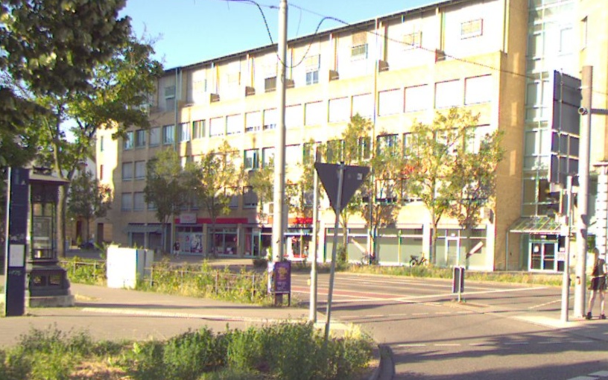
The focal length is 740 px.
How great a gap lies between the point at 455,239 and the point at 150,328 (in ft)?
162

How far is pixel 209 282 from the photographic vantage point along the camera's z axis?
2342 centimetres

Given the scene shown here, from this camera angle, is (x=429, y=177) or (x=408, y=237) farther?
(x=408, y=237)

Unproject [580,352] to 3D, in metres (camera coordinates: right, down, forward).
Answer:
(4.52, 2.58, 12.19)

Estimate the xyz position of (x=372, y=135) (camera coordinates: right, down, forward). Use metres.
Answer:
(5.66, -4.20, 61.80)

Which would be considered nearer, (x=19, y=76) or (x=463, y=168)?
(x=19, y=76)

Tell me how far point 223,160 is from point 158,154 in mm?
9811

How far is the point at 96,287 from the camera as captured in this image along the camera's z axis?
82.3 feet

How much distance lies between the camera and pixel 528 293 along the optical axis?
26.9m

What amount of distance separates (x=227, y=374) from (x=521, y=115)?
5154 cm

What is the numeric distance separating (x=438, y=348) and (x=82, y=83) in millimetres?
7279

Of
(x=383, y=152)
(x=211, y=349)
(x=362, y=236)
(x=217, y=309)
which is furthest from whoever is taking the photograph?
(x=362, y=236)

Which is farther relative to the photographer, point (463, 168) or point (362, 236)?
point (362, 236)

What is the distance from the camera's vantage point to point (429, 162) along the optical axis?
5218cm

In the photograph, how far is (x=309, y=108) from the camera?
67.5 metres

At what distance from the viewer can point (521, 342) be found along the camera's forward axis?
13.6 m

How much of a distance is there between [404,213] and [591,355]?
47.5 m

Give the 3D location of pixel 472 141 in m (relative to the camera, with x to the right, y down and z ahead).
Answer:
(12.41, -3.39, 55.70)

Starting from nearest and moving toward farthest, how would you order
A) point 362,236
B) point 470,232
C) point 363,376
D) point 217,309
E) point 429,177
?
1. point 363,376
2. point 217,309
3. point 429,177
4. point 470,232
5. point 362,236

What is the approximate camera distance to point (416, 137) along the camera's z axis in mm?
51929

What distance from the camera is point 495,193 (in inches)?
2121

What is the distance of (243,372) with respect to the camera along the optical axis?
27.4 ft

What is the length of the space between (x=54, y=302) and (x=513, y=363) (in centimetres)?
1046
